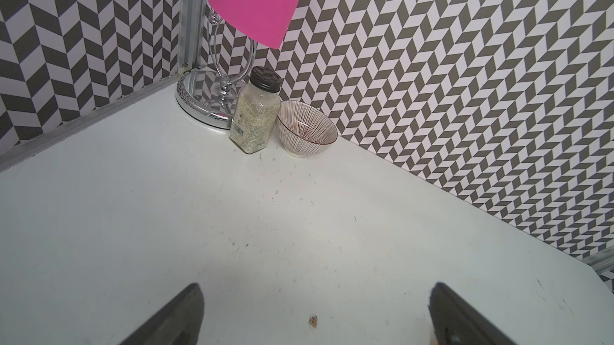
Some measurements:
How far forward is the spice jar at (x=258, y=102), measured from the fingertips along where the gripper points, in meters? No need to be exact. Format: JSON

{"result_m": 0.26}

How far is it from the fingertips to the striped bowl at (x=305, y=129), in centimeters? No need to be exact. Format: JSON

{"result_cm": 37}

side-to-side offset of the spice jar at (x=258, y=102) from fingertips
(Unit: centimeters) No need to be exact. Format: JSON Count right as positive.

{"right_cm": -7}

